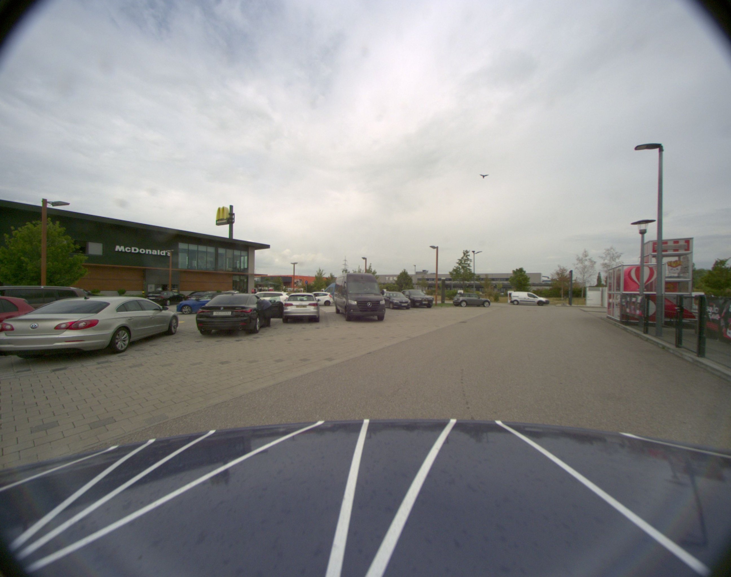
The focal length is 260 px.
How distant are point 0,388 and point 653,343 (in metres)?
14.8

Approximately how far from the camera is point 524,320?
14176 millimetres

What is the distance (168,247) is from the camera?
3465 cm

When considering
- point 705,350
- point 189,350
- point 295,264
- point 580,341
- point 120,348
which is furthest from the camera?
point 295,264

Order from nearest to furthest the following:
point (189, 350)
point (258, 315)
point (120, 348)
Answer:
point (120, 348) < point (189, 350) < point (258, 315)

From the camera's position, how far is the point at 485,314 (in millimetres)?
18663

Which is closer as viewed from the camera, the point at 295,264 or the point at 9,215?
the point at 9,215

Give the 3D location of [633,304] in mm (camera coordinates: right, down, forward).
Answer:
(9538, 476, 9169)

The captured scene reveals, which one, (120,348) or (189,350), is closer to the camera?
(120,348)

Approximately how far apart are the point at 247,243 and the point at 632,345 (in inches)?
1767

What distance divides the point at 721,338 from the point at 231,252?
4655 centimetres

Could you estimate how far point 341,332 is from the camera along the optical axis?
33.8ft

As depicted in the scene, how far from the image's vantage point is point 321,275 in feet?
138

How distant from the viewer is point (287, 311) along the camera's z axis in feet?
38.4

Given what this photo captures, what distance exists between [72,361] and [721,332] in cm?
1337

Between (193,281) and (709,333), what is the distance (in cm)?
4526

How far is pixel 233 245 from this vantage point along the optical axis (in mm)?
41808

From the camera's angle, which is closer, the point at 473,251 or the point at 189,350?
the point at 189,350

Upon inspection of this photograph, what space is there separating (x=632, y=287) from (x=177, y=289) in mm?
45100

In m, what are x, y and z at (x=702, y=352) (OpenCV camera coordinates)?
(6.84, 1.24, 5.24)

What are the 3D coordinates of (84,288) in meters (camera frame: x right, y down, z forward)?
(-31.33, -0.29, 28.46)

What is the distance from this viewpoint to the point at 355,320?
14.2m

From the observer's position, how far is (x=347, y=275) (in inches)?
2148
